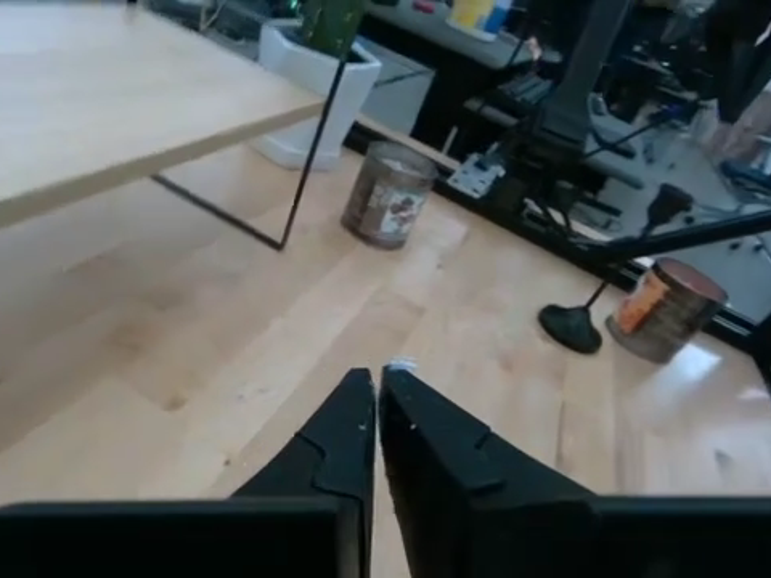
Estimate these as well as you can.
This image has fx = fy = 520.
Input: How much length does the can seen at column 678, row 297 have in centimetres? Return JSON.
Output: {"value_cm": 10.7}
